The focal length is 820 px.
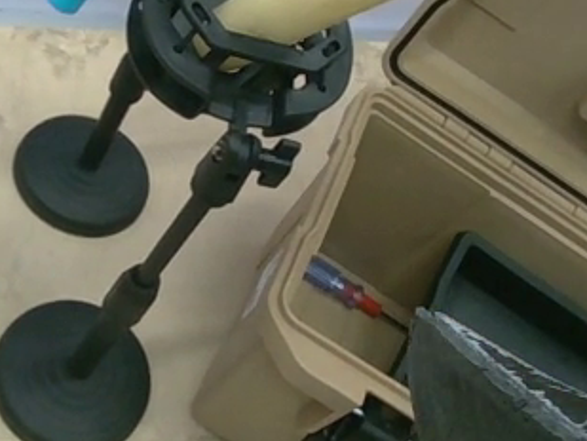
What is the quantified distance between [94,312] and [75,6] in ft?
0.699

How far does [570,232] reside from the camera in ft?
2.037

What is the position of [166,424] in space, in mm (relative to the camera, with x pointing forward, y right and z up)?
(570, -90, -143)

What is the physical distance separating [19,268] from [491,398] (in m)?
0.518

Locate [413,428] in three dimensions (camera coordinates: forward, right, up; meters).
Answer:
(0.468, 0.065, -0.115)

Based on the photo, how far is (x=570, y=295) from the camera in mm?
651

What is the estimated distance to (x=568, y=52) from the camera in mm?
591

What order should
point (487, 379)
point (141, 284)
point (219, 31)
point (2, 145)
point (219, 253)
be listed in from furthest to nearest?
point (219, 253), point (2, 145), point (141, 284), point (219, 31), point (487, 379)

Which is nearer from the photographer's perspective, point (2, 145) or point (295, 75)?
point (295, 75)

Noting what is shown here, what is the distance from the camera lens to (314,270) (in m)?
0.691

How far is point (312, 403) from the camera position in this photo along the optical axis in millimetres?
490

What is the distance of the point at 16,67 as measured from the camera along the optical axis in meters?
0.671

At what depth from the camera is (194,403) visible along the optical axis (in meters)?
0.574

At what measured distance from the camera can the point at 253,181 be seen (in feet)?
2.411

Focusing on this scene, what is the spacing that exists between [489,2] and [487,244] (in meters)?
0.178

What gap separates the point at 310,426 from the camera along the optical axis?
0.484 metres

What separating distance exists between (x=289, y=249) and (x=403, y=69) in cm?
18.7

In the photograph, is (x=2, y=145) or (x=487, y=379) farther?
(x=2, y=145)

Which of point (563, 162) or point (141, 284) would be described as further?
point (563, 162)

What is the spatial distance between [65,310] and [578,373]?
414mm

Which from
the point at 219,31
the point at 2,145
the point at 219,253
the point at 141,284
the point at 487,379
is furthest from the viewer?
the point at 219,253

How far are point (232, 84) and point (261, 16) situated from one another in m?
0.034

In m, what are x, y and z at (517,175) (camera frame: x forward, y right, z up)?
(0.613, 0.161, 0.033)
